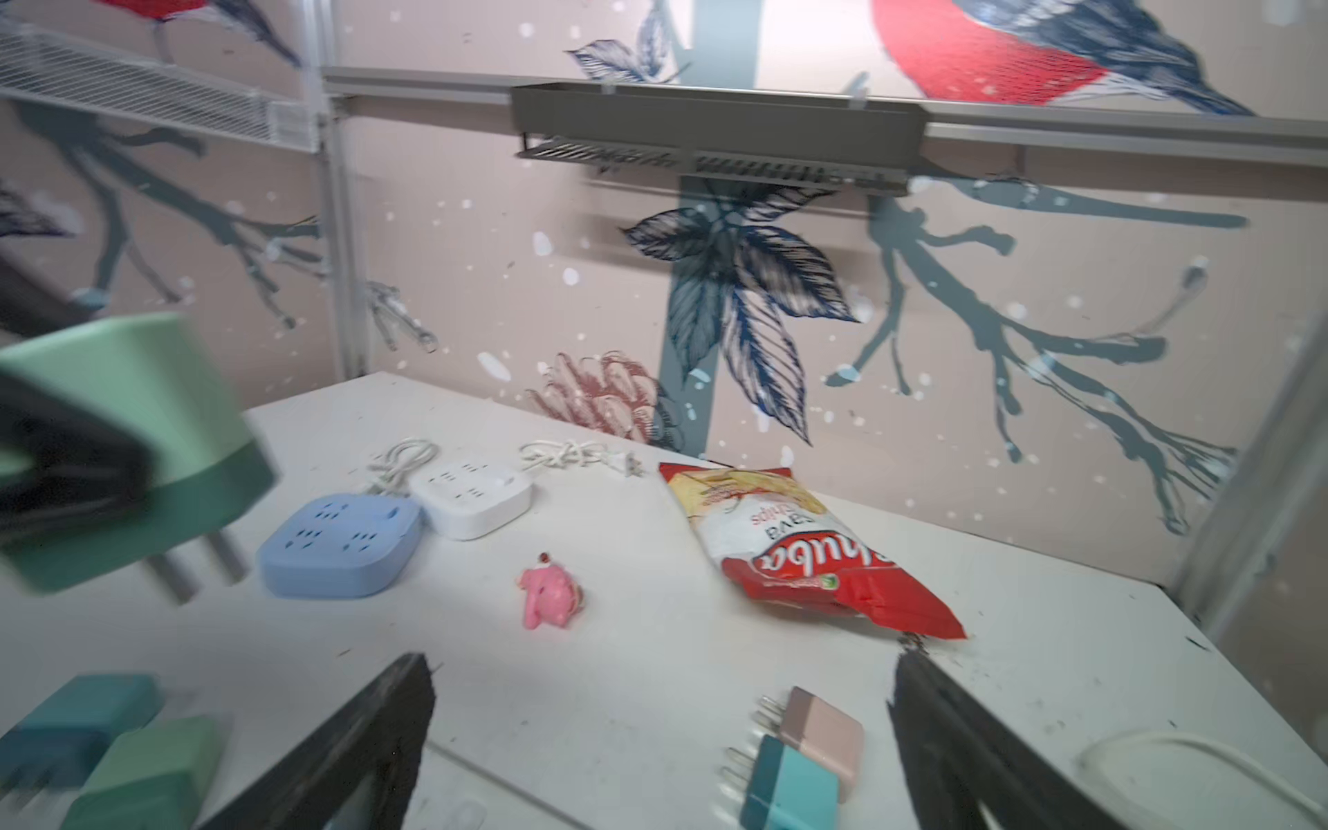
Is the white socket block at (x=472, y=499) too big across to fit between gripper fingers set to 5 cm? Return a boolean. true
In this wrist photo, which way must the blue socket block at (x=340, y=541) be shifted sideways to sit at the horizontal centre? right
